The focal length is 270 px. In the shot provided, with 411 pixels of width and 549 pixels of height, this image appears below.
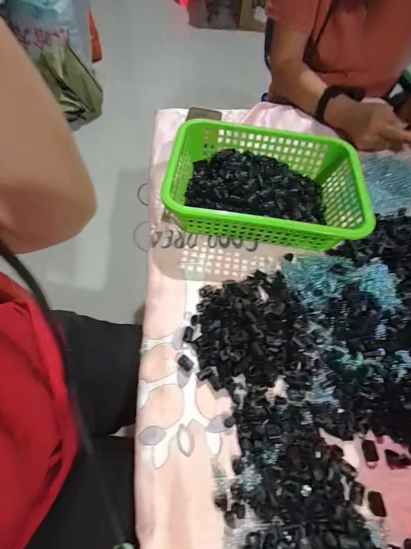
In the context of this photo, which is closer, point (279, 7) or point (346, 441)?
point (346, 441)

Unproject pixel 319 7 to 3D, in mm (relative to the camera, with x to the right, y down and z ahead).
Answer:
(260, -608, 610)

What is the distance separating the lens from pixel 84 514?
34.2 cm

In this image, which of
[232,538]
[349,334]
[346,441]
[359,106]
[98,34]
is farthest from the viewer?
[98,34]

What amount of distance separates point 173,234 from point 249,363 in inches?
8.95

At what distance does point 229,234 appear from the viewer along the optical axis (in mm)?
420

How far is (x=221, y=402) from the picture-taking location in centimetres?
31.6

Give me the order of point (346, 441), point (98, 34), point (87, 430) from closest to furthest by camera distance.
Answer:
point (346, 441) → point (87, 430) → point (98, 34)

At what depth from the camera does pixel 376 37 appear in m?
0.676

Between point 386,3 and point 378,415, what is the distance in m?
0.883

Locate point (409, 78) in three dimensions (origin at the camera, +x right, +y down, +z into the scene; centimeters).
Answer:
(57.2, -54.6, 74.9)

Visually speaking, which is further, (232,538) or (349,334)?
(349,334)

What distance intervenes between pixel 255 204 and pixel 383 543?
410 millimetres

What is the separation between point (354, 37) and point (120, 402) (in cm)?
97.3

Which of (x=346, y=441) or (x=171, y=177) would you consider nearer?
(x=346, y=441)

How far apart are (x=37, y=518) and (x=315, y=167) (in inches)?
24.79

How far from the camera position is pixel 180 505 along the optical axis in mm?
257

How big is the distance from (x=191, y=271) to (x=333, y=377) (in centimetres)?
23.2

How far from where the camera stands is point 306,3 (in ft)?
2.007

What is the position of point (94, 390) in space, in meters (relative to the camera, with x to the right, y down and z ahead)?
(-0.163, 0.171, 0.395)

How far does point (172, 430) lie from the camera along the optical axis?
294mm

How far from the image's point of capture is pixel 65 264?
0.856 m

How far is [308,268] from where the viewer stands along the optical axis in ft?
1.327
